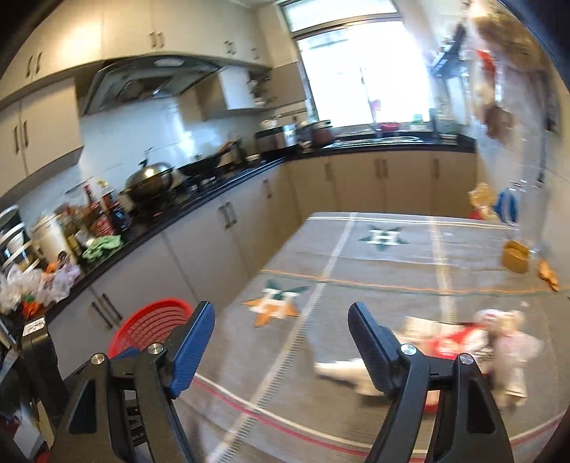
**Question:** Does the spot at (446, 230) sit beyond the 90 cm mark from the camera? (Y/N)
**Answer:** N

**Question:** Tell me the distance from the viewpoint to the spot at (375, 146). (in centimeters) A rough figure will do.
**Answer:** About 125 cm from the camera.

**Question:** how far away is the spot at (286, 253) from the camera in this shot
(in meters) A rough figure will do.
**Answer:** Roughly 0.47 m from the viewpoint.

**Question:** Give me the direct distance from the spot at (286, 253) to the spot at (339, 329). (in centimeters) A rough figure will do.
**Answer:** Around 23 cm.

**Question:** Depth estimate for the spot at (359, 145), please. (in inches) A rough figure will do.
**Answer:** That's 53 in.

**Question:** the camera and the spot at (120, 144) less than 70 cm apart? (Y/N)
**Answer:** N

